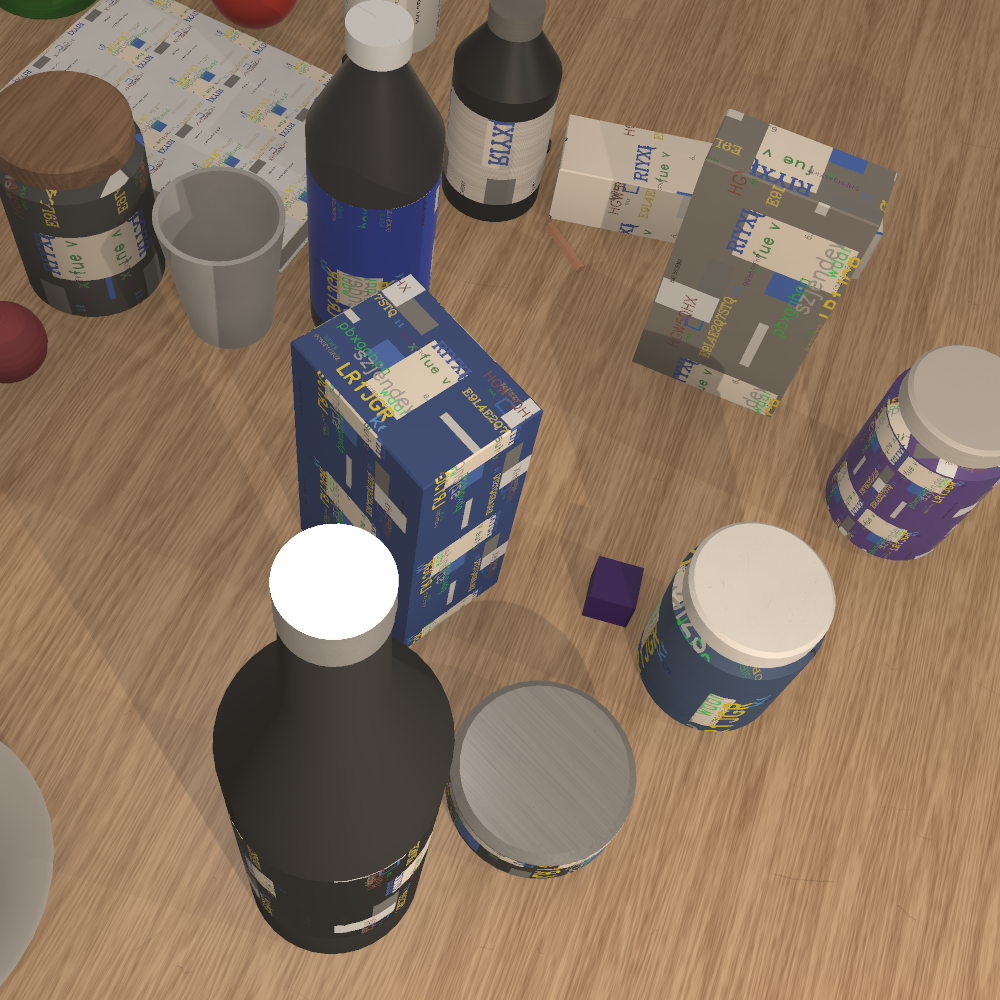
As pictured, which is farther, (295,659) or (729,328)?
(729,328)

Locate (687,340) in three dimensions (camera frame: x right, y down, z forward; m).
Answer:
(0.103, -0.088, 0.666)

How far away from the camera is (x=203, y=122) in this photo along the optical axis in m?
0.725

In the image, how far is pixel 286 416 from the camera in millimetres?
655

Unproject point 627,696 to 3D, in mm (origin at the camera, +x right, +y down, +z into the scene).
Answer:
(63, 98, 600)

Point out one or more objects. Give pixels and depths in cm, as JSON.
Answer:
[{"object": "can", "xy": [540, 779], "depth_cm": 53.8}]

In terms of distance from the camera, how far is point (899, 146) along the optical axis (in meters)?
0.815

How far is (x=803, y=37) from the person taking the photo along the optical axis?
2.814 feet

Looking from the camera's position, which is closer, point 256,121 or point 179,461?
point 179,461

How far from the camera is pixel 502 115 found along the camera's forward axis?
666mm

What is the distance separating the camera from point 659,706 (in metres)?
0.592

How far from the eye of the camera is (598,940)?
1.777 ft

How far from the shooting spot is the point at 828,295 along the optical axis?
1.964ft

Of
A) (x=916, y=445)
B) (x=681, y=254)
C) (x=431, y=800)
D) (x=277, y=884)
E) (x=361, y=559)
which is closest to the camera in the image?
(x=361, y=559)

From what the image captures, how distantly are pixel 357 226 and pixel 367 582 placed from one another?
343 mm

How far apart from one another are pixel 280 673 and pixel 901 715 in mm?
399

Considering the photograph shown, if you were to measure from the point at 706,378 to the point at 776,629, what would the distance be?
20.9 cm

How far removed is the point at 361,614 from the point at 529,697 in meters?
0.288
